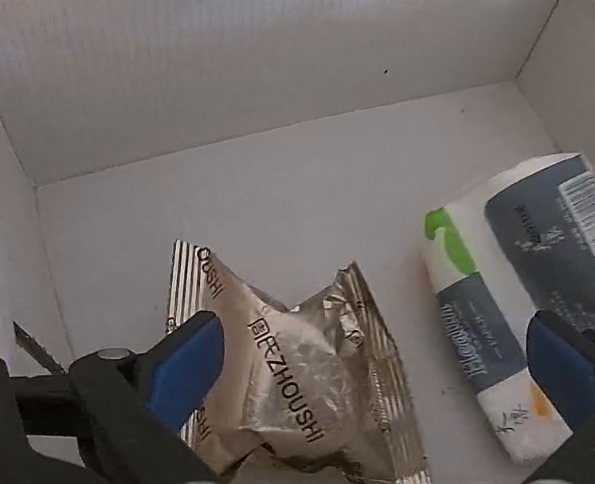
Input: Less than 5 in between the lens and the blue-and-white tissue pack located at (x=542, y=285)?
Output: no
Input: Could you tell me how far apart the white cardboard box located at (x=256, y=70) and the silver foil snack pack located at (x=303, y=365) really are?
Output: 5.1 in
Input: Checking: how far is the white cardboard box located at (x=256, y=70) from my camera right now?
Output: 9.9 in
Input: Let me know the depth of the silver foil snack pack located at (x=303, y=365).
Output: 7.7 in
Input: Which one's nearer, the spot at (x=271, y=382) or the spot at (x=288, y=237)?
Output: the spot at (x=271, y=382)
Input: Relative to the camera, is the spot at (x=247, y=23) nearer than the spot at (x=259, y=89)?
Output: yes
